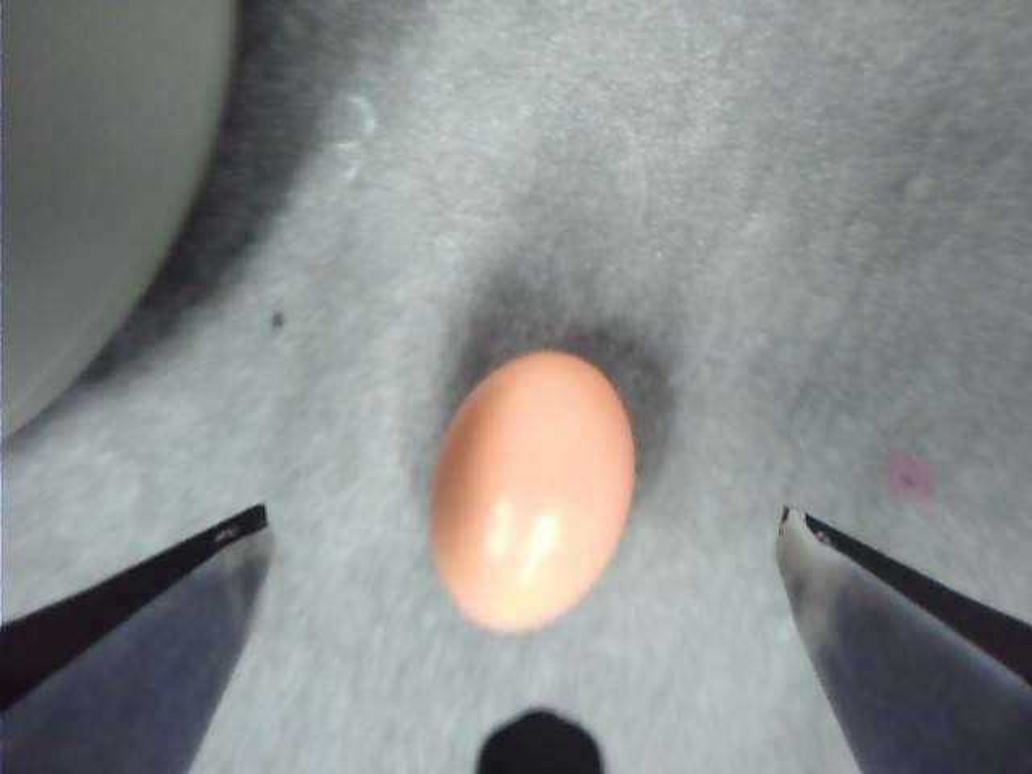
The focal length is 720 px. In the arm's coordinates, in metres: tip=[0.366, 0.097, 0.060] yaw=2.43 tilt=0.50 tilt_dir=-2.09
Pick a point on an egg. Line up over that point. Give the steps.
Egg: at (532, 489)
Spot straight below the gripper: (535, 520)
Gap right in the picture ≈ 0.000 m
Gap up in the picture ≈ 0.006 m
Picture right, in the arm's axes = (cos(yaw), sin(yaw)) = (cos(2.43), sin(2.43)) = (-0.757, 0.653)
Picture up, in the arm's axes = (-sin(yaw), cos(yaw)) = (-0.653, -0.757)
Move = gap right × picture right + gap up × picture up = 0.000 × (-0.757, 0.653) + 0.006 × (-0.653, -0.757) = (-0.004, -0.005) m
New position = tip + move = (0.366, 0.097) + (-0.004, -0.005) = (0.362, 0.092) m
Length of the move = √((-0.004)² + (-0.005)²) = 0.006 m
Already lined up (within 0.02 m)? 0.006 < 0.02, so yes
